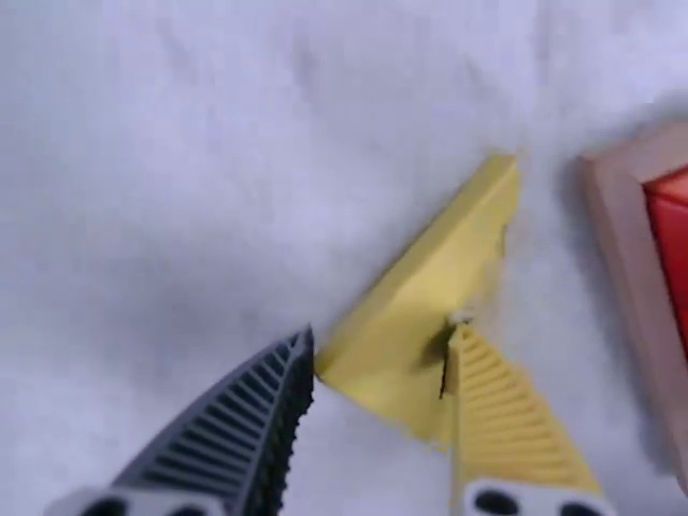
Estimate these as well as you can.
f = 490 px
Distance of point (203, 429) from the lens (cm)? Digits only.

9.1

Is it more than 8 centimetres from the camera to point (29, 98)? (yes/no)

Yes.

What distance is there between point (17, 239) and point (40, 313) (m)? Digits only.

0.023

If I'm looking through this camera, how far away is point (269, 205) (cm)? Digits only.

12.0

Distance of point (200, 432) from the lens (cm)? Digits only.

8.9

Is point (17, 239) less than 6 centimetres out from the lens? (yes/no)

No.

